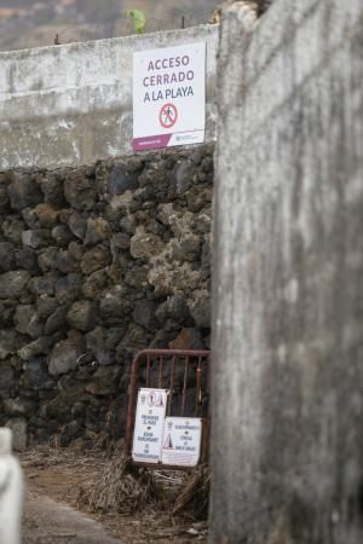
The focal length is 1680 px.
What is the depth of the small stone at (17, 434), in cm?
1766.2
